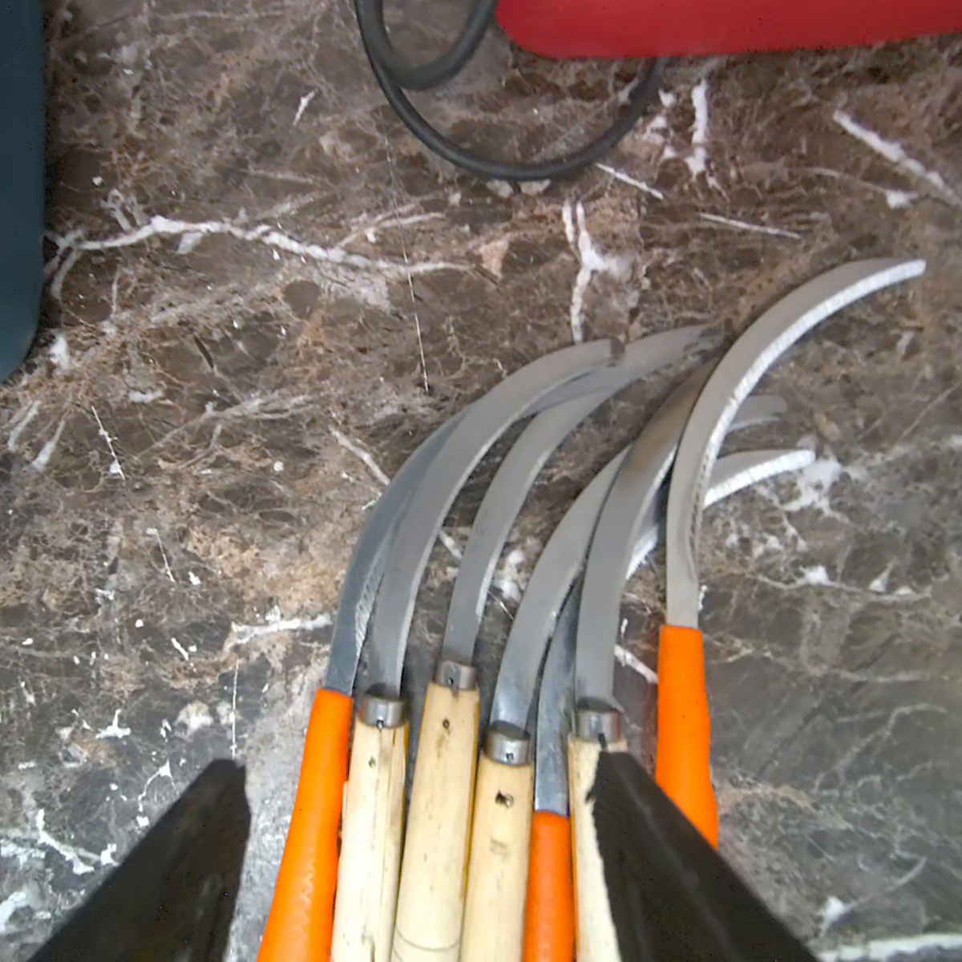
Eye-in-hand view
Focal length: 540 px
Using column numbers that increase to the right, is the column of the outermost orange handle at column 303, row 913 the bigger number compared with the orange sickle handle at column 682, row 770?
A) no B) yes
Answer:
A) no
Suppose an object were set at the exact midpoint of the outermost orange handle at column 303, row 913 and the orange sickle handle at column 682, row 770. Would it show up left of the outermost orange handle at column 303, row 913 in the image?
A) yes B) no
Answer:
B) no
